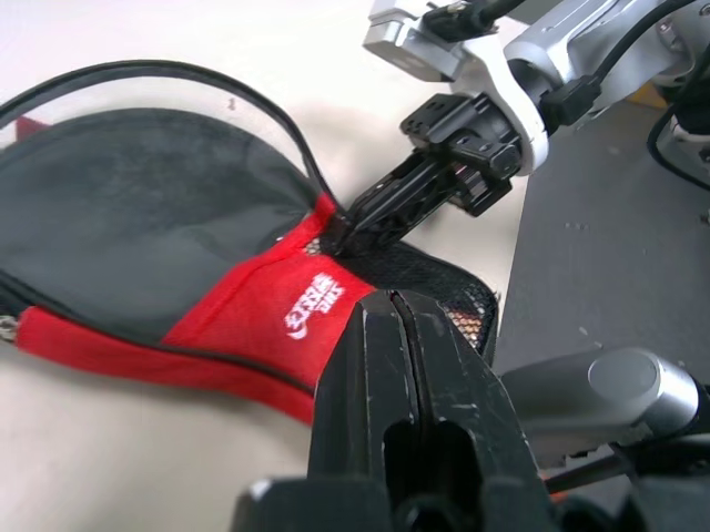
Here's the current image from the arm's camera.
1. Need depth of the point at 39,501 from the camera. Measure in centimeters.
15
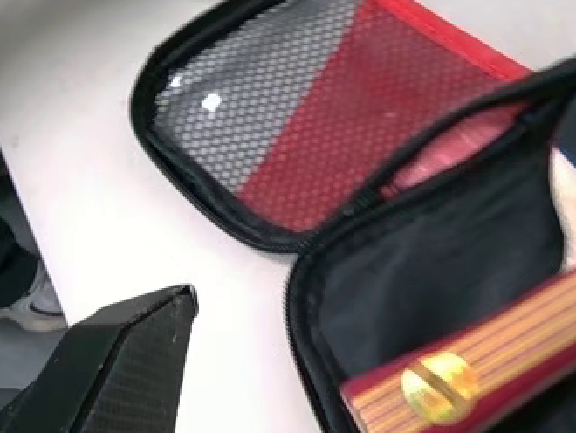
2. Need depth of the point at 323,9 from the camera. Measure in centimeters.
31
